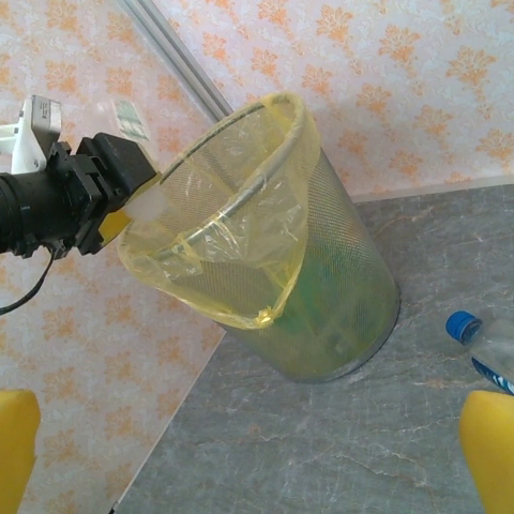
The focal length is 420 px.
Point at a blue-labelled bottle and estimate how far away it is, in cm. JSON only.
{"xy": [513, 358], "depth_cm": 37.4}
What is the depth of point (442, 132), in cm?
61.2
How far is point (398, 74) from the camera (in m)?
0.580
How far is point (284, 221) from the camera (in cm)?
37.4
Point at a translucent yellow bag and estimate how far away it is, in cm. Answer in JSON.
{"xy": [222, 245], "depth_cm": 36.0}
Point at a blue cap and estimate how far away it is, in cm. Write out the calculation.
Location: (463, 323)
Edge pixels: (451, 336), (470, 315)
Span in the image = √((470 − 451)² + (336 − 315)²) = 28 px
Actual span ≈ 2.9 cm
Distance from the camera = focal length × actual span ÷ span in the image = 420 × 2.9 ÷ 28 = 43.5 cm
